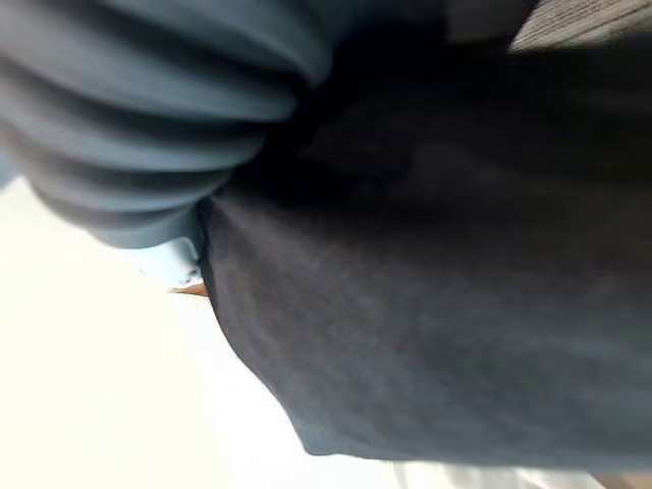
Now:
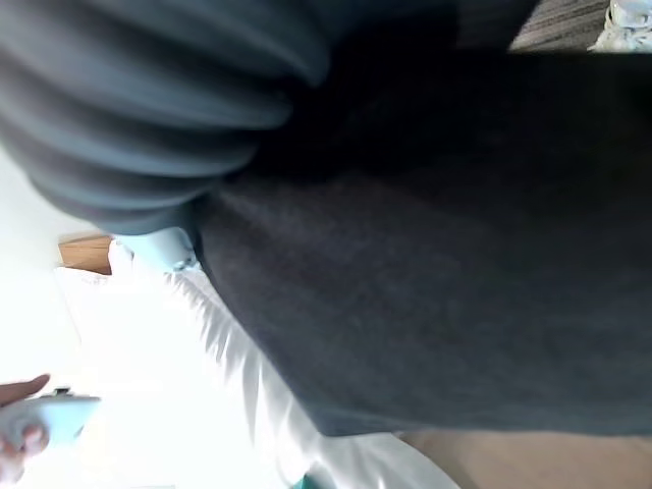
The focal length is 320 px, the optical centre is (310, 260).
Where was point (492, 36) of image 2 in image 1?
on the gripper
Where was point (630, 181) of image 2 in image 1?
on the gripper
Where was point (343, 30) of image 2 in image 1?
on the gripper
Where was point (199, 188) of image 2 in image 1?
on the gripper
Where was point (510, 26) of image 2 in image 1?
on the gripper
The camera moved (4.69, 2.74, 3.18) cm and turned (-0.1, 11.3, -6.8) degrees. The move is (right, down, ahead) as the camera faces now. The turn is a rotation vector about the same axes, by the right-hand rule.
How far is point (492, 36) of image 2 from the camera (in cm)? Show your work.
Match in image 1: it moves with the camera, so can't triangulate
Estimated depth: about 7.0 cm
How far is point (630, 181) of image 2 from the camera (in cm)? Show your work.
Match in image 1: it moves with the camera, so can't triangulate
Estimated depth: about 4.8 cm
